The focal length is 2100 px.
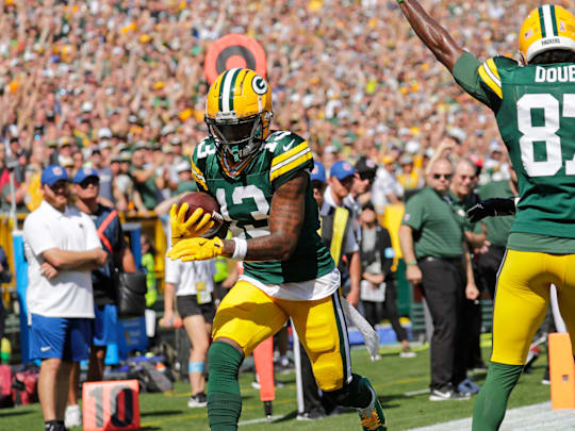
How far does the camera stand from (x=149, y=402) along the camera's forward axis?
19.4 metres

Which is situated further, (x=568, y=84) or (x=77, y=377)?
(x=77, y=377)

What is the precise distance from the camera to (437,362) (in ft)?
56.1

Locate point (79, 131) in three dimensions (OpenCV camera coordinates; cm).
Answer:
(-322, -130, 3247)

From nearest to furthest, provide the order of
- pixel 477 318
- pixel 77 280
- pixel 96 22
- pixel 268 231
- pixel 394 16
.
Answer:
pixel 268 231, pixel 77 280, pixel 477 318, pixel 96 22, pixel 394 16

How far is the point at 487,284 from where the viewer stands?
20859mm

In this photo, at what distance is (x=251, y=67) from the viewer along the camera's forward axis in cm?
1613

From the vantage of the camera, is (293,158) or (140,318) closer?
(293,158)

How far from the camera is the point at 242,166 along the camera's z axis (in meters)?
9.93

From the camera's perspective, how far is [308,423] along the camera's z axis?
15.3 metres

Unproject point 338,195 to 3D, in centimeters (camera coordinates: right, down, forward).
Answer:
(42, -17, 1723)

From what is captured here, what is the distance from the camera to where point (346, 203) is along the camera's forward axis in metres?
18.8

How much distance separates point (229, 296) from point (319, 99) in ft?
112

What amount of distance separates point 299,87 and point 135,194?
60.5ft

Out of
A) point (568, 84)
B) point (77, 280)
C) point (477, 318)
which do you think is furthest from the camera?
point (477, 318)

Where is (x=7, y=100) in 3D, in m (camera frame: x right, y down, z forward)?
(-4.26, -1.75, 32.02)

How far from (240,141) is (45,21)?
31.4m

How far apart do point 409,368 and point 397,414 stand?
693 cm

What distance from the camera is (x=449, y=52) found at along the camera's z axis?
9.32 meters

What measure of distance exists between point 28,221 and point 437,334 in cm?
391

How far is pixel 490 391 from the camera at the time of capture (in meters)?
8.96

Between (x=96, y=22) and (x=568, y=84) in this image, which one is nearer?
(x=568, y=84)

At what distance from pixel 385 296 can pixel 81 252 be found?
38.5ft
